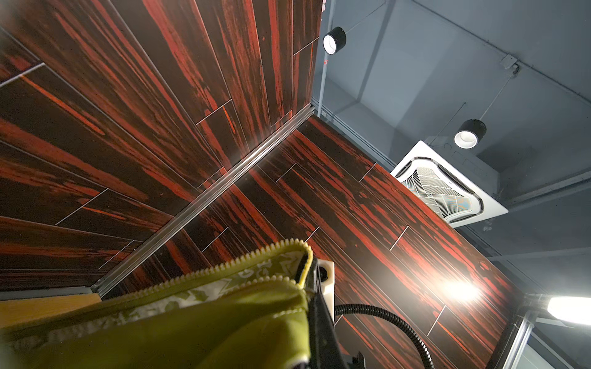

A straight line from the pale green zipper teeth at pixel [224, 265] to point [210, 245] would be 665 mm long.
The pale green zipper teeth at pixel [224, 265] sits 114 mm from the camera.
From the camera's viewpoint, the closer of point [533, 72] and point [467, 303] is point [467, 303].
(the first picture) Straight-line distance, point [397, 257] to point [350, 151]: 407 mm.
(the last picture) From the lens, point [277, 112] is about 763 mm away.
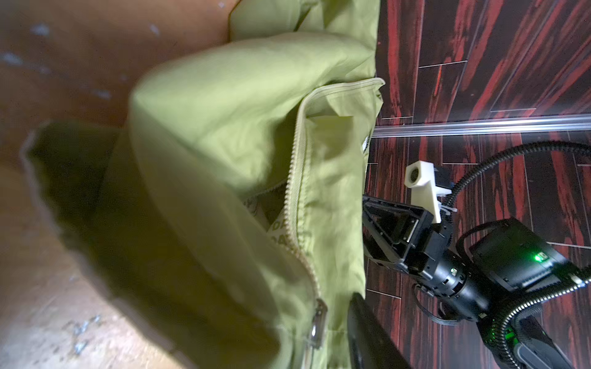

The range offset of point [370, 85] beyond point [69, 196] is 275 mm.
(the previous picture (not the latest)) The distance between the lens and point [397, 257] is 710 mm.
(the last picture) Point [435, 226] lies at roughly 226 mm from the camera.
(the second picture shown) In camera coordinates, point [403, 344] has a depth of 644 mm.
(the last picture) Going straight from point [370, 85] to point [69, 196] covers 391 mm.
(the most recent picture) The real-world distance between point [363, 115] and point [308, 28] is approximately 166 mm.
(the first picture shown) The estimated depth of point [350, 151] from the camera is 844 mm.
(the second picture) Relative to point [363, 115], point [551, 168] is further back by 293 mm.
